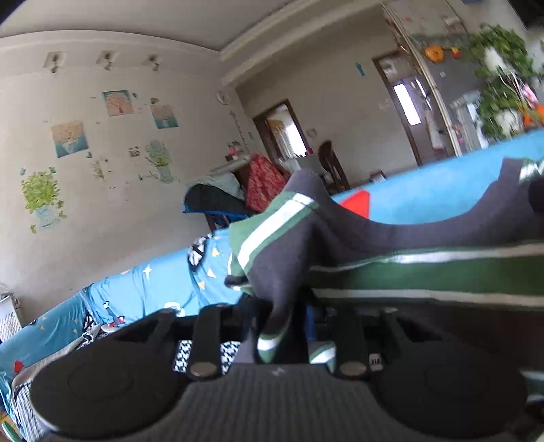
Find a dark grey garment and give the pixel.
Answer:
[391,238]

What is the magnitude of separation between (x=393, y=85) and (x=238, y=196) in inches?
121.52

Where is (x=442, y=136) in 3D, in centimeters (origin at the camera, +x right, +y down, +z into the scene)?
(149.3, -89.1, 182.5)

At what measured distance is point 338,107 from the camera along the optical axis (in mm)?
3697

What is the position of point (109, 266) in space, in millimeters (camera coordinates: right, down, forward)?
(-1254, 235, 1573)

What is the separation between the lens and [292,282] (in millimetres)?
116

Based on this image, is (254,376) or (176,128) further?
(176,128)

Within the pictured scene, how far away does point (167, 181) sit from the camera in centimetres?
223.0

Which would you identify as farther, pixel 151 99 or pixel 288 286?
pixel 151 99

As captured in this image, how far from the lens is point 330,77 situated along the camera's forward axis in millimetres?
3532

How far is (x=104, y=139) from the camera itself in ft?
5.591

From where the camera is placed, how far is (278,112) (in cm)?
407.3

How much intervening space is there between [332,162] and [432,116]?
1.159 m

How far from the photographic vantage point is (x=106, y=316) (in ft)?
2.323

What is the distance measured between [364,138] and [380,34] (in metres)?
1.928

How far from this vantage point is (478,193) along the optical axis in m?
0.289

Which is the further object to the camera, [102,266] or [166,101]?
[166,101]

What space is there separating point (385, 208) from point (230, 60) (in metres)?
3.562
